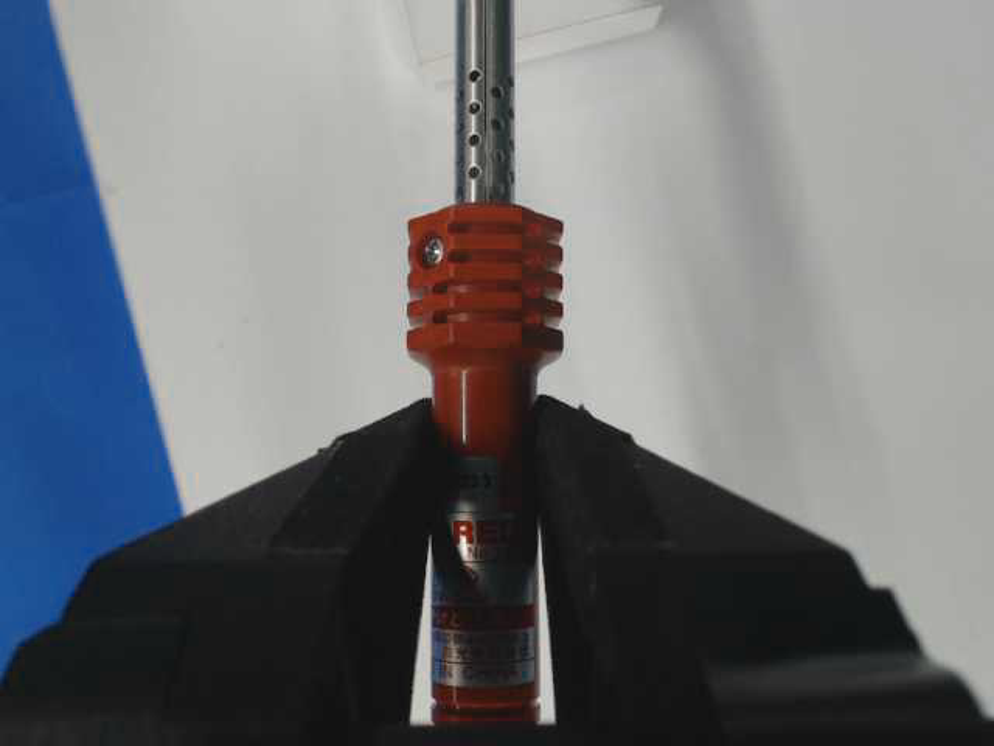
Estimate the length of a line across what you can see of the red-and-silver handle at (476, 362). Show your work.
Real span: about 1.9 cm
Edge pixels: (420, 362), (545, 362)
Apparent span = 545 - 420 = 125 px
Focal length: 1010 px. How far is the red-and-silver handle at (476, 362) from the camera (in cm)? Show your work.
Distance = focal length * real span / apparent span = 1010 * 1.9 / 125 = 15.4 cm
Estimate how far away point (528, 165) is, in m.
0.240
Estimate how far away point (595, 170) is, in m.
0.239
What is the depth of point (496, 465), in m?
0.148
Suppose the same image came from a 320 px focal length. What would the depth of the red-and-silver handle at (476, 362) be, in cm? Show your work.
Distance = focal length * real span / apparent span = 320 * 1.9 / 125 = 4.9 cm
